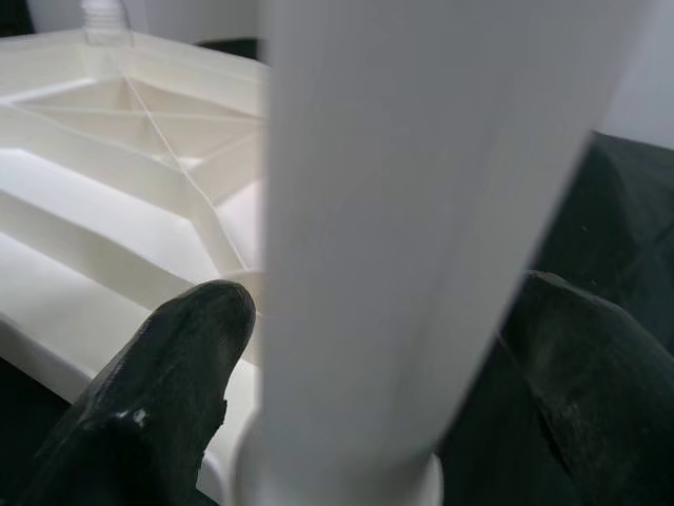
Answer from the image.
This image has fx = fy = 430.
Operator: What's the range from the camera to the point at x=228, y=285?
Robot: 3.4 inches
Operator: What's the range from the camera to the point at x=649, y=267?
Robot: 9.2 inches
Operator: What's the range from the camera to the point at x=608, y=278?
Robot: 8.7 inches
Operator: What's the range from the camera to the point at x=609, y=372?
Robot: 2.6 inches
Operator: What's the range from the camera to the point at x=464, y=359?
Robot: 2.5 inches
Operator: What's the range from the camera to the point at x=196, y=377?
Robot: 2.5 inches
